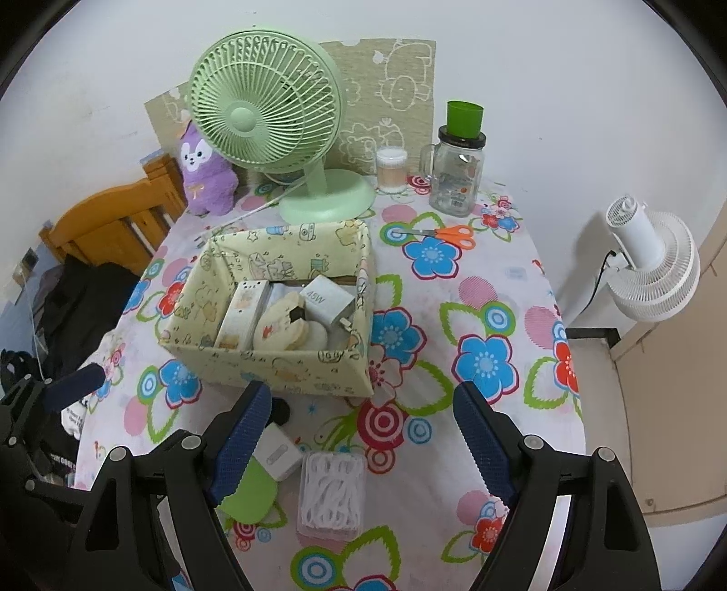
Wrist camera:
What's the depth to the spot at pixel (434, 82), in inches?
13.8 in
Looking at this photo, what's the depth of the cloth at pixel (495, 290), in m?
0.339 m
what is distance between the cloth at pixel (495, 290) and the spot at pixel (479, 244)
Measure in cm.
8.9 cm
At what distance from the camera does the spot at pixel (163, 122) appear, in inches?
15.3 in
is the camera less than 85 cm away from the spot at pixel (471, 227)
yep
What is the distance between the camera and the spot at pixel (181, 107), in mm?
370 mm
